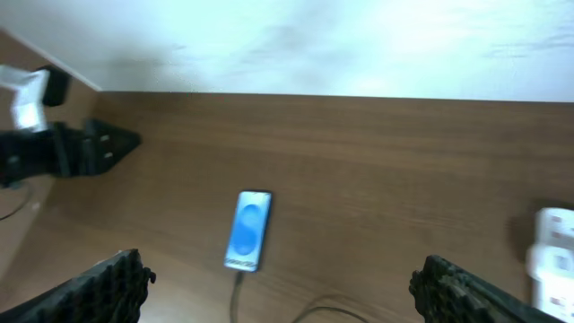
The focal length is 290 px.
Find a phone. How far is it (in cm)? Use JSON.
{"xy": [254, 202], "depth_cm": 60.7}
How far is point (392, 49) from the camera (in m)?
0.48
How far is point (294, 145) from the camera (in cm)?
63.9
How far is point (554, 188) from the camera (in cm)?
43.9
